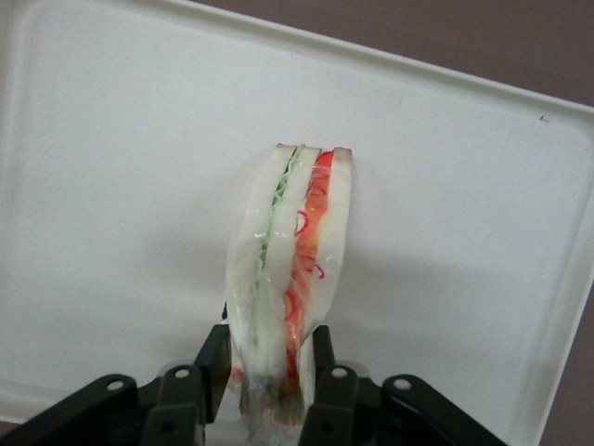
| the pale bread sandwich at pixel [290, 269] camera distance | 14.6 cm |
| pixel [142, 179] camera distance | 21.7 cm |
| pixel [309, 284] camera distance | 14.6 cm |
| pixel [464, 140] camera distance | 22.1 cm |
